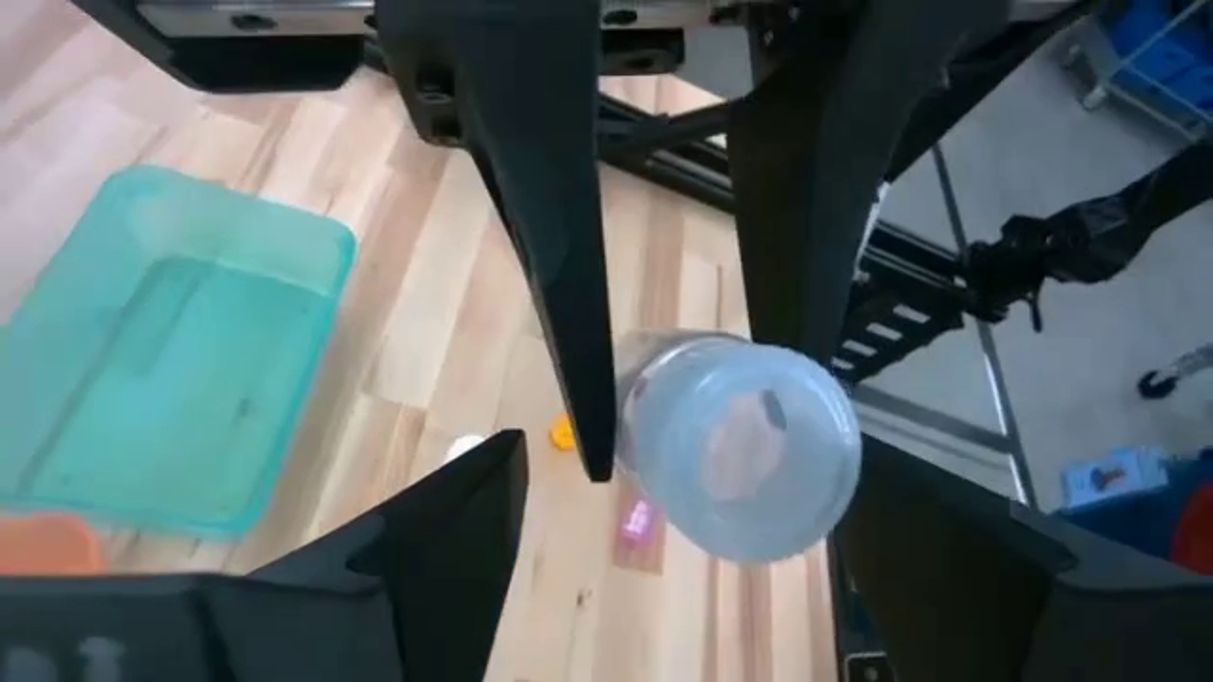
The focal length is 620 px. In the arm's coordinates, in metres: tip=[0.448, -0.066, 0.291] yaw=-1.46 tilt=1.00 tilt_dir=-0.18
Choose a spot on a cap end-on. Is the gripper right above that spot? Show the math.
Cap end-on: at (738, 446)
Going straight down, the gripper lands at: (668, 453)
Offset right in the image ≈ -0.001 m
Offset up in the image ≈ -0.008 m
Image right, in the arm's axes = (cos(yaw), sin(yaw)) = (cos(-1.46), sin(-1.46)) = (0.111, -0.994)
Image up, in the arm's axes = (-sin(yaw), cos(yaw)) = (0.994, 0.111)
Move = offset right * image right + offset up * image up = -0.001 * (0.111, -0.994) + (-0.008) * (0.994, 0.111) = (-0.008, 0.000) m
Target = tip + move = (0.448, -0.066) + (-0.008, 0.000) = (0.440, -0.066) m
Distance to move = sqrt((-0.008)^2 + 0.000^2) = 0.008 m
Lined up (within 0.02 m)? 0.008 < 0.02, so yes
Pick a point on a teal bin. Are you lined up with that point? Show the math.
Teal bin: at (171, 379)
Going straight down, the gripper lands at: (668, 453)
Offset right in the image ≈ -0.161 m
Offset up in the image ≈ 0.136 m
Image right, in the arm's axes = (cos(yaw), sin(yaw)) = (cos(-1.46), sin(-1.46)) = (0.111, -0.994)
Image up, in the arm's axes = (-sin(yaw), cos(yaw)) = (0.994, 0.111)
Move = offset right * image right + offset up * image up = -0.161 * (0.111, -0.994) + 0.136 * (0.994, 0.111) = (0.117, 0.175) m
Target = tip + move = (0.448, -0.066) + (0.117, 0.175) = (0.565, 0.109) m
Distance to move = sqrt(0.117^2 + 0.175^2) = 0.211 m
Lined up (within 0.02 m)? 0.211 >= 0.02, so no
